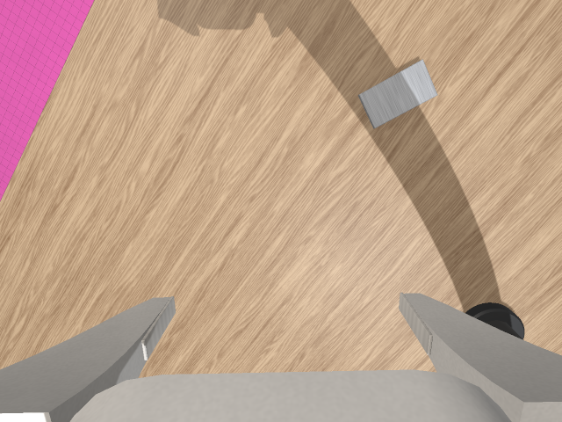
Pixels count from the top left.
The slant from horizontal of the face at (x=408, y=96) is 0°.
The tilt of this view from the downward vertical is 15°.
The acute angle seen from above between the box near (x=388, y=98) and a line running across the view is 29°.
